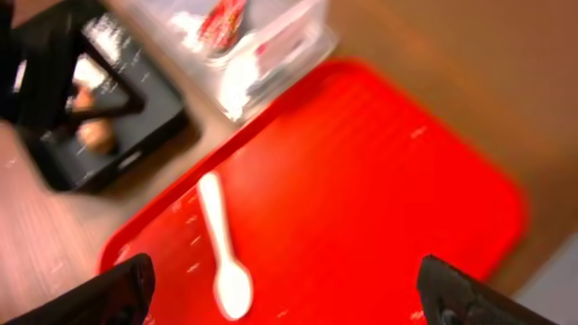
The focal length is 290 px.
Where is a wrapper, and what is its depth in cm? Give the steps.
Location: (221, 19)
Edges: (202, 23), (240, 29)
Size in the image = sqrt((240 - 202)**2 + (29 - 23)**2) = 38 px
Physical size ~ 5.1 cm
Depth = focal length * physical size / size in the image = 290 * 5.1 / 38 = 38.9 cm
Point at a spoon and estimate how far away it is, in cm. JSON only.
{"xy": [221, 244], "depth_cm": 32.6}
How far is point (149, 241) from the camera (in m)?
0.331
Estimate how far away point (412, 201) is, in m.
0.332
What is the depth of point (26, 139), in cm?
35.5
